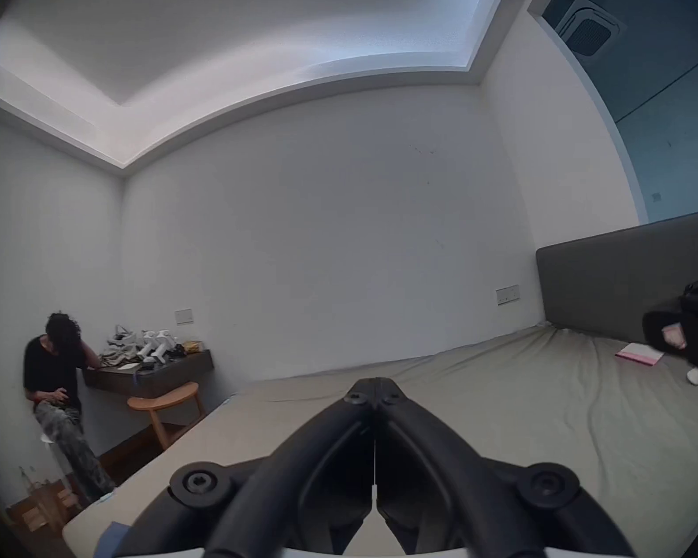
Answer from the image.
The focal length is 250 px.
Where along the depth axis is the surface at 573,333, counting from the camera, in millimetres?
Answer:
approximately 967 millimetres
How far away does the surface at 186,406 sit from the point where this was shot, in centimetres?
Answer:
approximately 116.8 centimetres
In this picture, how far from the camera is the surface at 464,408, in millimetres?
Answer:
approximately 742 millimetres
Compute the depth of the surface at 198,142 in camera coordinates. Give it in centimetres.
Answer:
approximately 159.3 centimetres
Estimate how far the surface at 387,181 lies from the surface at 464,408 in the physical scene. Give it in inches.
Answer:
approximately 50.4 inches
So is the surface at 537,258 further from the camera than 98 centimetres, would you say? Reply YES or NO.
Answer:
YES
